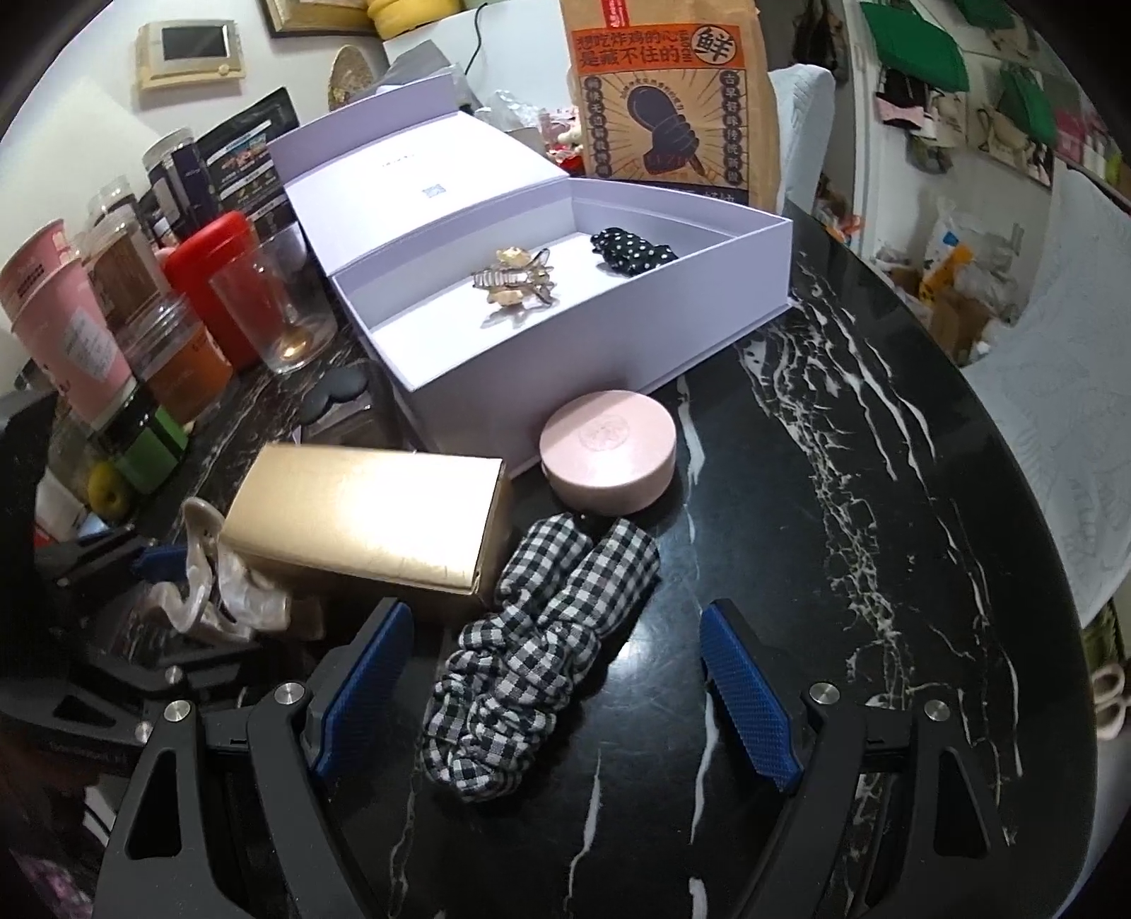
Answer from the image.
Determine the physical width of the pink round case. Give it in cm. 4.8
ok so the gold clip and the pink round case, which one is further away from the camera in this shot gold clip
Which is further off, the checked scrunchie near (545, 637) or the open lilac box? open lilac box
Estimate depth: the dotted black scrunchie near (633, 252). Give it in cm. 25.3
